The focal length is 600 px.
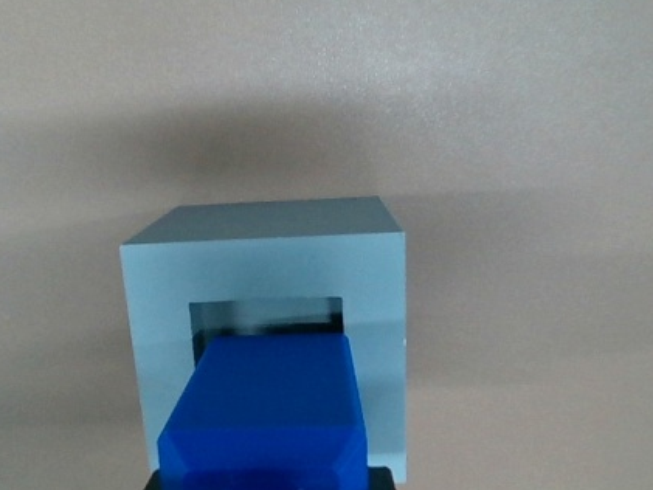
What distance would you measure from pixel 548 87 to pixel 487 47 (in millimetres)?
32

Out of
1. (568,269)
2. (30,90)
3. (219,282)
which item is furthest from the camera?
(568,269)

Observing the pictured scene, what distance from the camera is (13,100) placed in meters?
0.257

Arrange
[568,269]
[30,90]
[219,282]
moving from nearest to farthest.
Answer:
[219,282] < [30,90] < [568,269]

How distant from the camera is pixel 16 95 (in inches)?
10.09

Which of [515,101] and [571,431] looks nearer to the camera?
[515,101]

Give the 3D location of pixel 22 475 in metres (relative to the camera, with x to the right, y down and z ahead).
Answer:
(-0.153, 0.116, 0.291)

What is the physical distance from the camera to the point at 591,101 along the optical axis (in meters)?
0.264

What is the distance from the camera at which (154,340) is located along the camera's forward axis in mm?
199

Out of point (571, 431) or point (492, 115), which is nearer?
point (492, 115)

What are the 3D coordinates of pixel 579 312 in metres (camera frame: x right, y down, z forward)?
(0.119, 0.032, 0.282)

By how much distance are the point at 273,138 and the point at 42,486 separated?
0.687 feet

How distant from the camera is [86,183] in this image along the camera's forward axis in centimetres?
26.4

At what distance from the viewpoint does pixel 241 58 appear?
0.256 metres

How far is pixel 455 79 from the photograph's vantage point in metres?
0.260

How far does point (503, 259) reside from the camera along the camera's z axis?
276mm

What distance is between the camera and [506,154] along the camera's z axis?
10.52 inches

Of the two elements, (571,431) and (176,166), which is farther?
(571,431)

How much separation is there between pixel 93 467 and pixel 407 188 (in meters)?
0.206

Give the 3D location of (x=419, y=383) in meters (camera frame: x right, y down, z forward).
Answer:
(0.045, 0.067, 0.287)

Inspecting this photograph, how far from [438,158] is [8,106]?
7.40 inches

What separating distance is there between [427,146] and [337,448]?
0.166 meters

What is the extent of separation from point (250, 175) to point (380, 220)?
79 mm
